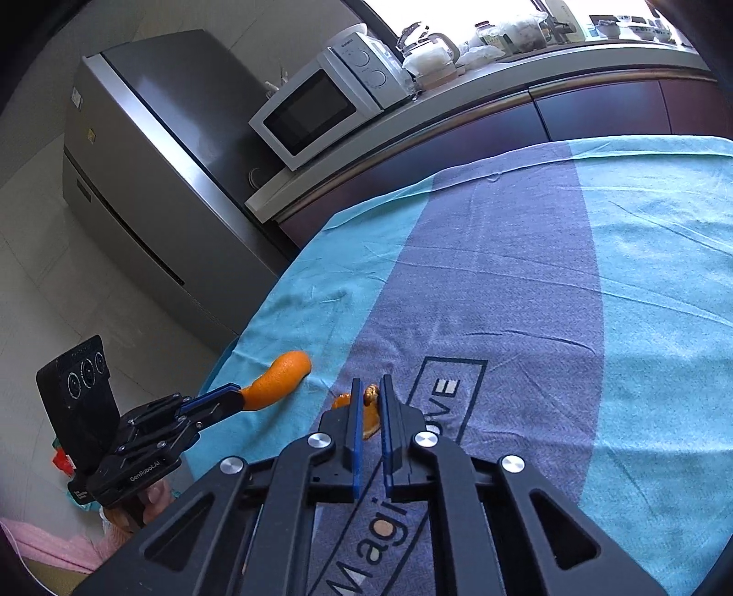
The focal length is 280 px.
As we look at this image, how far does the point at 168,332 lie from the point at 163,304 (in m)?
0.165

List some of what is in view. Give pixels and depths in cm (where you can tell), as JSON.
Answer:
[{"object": "split orange peel", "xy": [369, 415]}, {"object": "steel fridge", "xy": [151, 174], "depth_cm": 55.7}, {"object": "curved peel", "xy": [277, 378], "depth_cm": 19.9}]

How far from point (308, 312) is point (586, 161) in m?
0.321

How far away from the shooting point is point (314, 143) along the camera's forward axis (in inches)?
28.32

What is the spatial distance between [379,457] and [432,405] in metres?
0.040

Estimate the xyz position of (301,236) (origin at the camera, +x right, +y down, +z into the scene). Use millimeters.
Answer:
(-192, -232, 763)

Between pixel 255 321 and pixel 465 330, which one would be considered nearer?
pixel 465 330

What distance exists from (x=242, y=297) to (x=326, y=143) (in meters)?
0.584

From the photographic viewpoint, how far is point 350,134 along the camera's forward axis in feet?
2.239

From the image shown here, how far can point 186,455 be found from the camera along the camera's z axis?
26.3cm

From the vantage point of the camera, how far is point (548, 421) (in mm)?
99

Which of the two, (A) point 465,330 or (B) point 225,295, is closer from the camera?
(A) point 465,330

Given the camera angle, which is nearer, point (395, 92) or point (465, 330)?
point (465, 330)

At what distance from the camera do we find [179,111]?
53.6 cm

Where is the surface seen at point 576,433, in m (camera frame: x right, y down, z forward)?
(0.086, 0.048, 0.086)

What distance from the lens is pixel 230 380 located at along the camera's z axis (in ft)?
1.012

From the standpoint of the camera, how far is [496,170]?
24.4 centimetres

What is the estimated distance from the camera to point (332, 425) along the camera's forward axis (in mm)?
90
